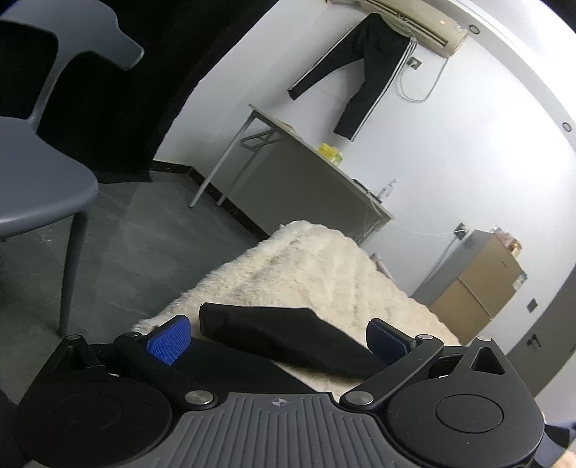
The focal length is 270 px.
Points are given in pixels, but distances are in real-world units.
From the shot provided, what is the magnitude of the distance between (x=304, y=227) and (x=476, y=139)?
157.9cm

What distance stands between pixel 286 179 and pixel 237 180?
378mm

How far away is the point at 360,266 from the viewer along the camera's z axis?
84.0 centimetres

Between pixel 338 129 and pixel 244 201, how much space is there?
848 mm

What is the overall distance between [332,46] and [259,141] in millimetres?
952

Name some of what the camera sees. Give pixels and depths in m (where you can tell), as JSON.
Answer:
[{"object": "grey desk", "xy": [288, 162], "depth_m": 1.791}, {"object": "folded black garment", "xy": [284, 335]}, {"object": "cream fluffy blanket", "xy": [310, 263], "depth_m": 0.510}, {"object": "grey chair", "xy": [43, 173]}]

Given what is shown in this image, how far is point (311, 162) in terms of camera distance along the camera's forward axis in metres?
1.741

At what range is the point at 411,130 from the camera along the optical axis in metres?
1.495

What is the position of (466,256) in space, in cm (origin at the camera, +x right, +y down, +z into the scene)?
(110.0, -0.1, 130.8)

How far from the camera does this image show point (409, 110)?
1471 mm

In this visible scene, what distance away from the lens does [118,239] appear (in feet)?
3.269

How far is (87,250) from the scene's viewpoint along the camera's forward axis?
32.56 inches

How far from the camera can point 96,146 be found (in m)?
1.047

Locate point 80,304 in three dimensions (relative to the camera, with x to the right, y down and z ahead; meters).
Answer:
(-0.607, 0.148, 0.659)

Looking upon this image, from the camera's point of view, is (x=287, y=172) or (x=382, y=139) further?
(x=287, y=172)

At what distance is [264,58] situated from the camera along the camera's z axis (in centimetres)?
159.3

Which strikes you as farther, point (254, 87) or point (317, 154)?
point (254, 87)

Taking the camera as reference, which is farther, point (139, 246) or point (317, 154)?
point (317, 154)
